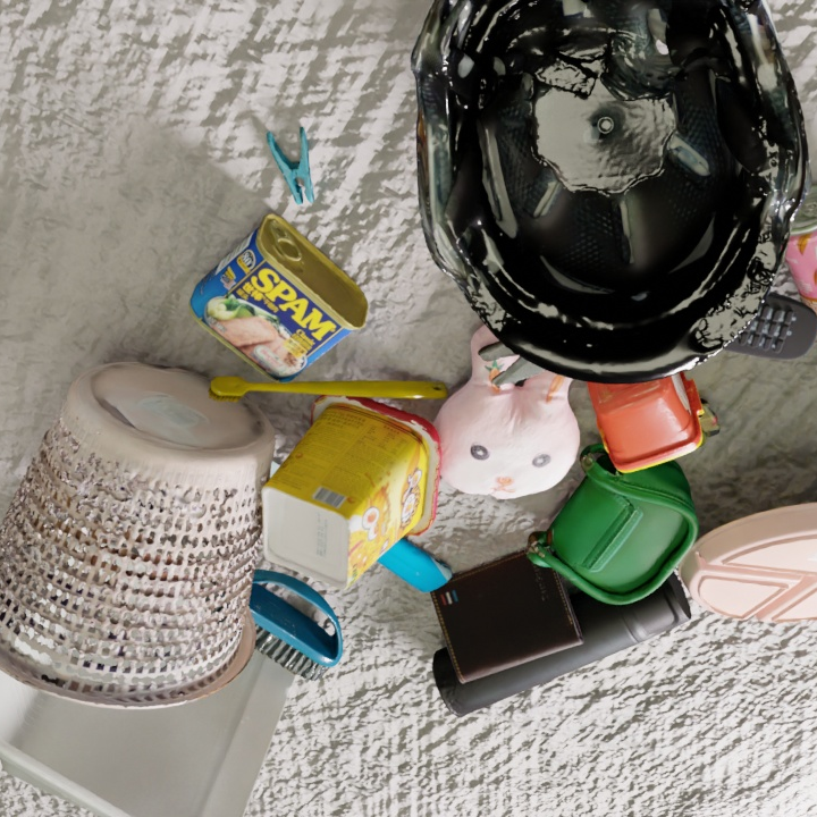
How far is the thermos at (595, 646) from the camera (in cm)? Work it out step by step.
Edge pixels: (437, 690), (680, 586)
Physical span across the view ≈ 25.1 cm
Span in pixels = √((680 - 437)² + (690 - 586)²) = 264 px
Focal length ≈ 1040 px
Distance from the camera = focal length × physical span / span in pixels = 1040 × 25.1 / 264 = 98.9 cm
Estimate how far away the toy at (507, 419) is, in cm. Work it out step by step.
Edge pixels: (483, 325), (483, 495)
Physical span across the view ≈ 13.7 cm
Span in pixels = 495 - 325 = 170 px
Distance from the camera = focal length × physical span / span in pixels = 1040 × 13.7 / 170 = 83.8 cm
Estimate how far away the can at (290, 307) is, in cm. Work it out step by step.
Edge pixels: (230, 253), (328, 351)
Physical span across the view ≈ 10.1 cm
Span in pixels = √((328 - 230)² + (351 - 253)²) = 139 px
Distance from the camera = focal length × physical span / span in pixels = 1040 × 10.1 / 139 = 75.6 cm
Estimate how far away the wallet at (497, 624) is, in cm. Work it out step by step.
Edge pixels: (443, 637), (568, 594)
Physical span across the view ≈ 12.1 cm
Span in pixels = √((568 - 443)² + (637 - 594)²) = 132 px
Distance from the camera = focal length × physical span / span in pixels = 1040 × 12.1 / 132 = 95.3 cm
